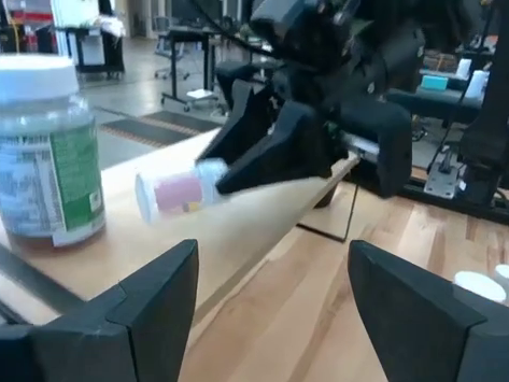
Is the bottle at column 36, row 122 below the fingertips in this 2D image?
no

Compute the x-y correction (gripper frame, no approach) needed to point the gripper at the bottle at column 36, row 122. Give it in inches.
left by 4.8 inches, then up by 1.1 inches

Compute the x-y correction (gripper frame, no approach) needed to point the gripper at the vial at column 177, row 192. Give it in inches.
left by 2.1 inches, then down by 0.8 inches

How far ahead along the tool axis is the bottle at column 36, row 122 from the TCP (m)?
0.092 meters

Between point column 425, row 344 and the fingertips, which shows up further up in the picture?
the fingertips

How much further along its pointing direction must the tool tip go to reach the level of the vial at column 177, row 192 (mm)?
117 millimeters

